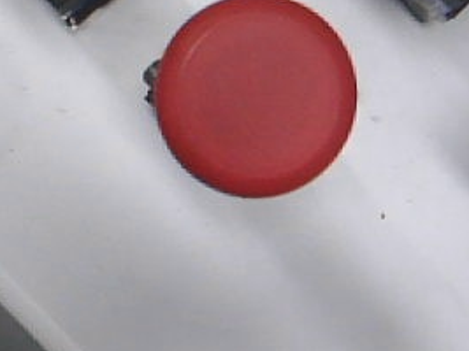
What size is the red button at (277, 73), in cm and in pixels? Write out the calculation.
Physical size ≈ 3.8 cm
Opposite edges: (185, 166), (327, 24)
Size in pixels = √((327 − 185)² + (166 − 24)²) = 201 px
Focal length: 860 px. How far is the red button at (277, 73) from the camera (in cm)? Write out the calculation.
Distance = focal length × physical size / size in pixels = 860 × 3.8 / 201 = 16.3 cm
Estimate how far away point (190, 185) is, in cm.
23.4
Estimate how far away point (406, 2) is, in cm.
23.3
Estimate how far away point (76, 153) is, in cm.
23.2
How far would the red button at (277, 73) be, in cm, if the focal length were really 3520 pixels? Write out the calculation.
Distance = focal length × physical size / size in pixels = 3520 × 3.8 / 201 = 66.5 cm
